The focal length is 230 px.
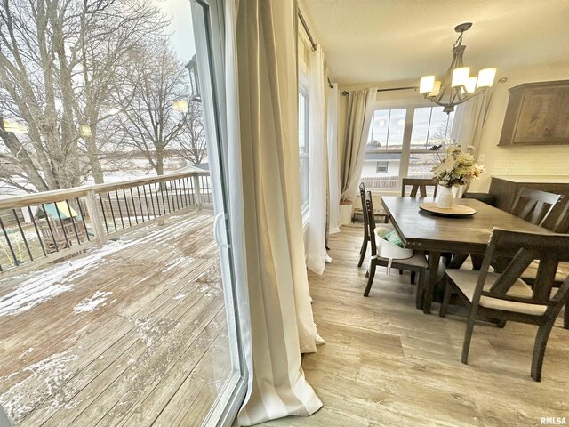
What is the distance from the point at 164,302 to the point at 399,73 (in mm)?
4259

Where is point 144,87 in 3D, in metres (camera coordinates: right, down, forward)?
(-0.56, -0.50, 0.92)

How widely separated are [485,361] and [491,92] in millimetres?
3887

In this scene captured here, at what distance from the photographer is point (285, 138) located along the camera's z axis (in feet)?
3.57

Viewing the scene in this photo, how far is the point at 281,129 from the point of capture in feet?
3.18

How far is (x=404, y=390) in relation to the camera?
1320mm

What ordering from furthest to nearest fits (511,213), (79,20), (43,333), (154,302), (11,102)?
(511,213) > (154,302) > (43,333) > (79,20) > (11,102)

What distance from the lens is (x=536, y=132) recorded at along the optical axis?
3.23 meters

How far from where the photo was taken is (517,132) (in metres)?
3.31

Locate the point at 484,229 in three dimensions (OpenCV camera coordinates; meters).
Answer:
(1.52, 0.12, 1.75)

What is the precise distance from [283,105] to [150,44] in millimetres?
571

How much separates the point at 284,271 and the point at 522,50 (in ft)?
12.7

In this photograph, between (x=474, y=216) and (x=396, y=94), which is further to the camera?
(x=396, y=94)

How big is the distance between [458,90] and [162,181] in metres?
2.65

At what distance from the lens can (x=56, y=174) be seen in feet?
2.27

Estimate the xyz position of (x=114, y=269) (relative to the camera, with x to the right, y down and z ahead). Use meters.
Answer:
(-1.36, 0.44, 1.84)

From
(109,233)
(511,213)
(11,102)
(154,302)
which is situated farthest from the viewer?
(511,213)

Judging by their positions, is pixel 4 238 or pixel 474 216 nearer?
pixel 4 238

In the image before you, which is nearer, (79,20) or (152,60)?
(79,20)

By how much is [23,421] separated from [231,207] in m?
1.42

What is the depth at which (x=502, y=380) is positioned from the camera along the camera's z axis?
136 cm

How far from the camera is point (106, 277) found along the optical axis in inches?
69.9

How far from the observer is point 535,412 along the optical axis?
1.19 metres
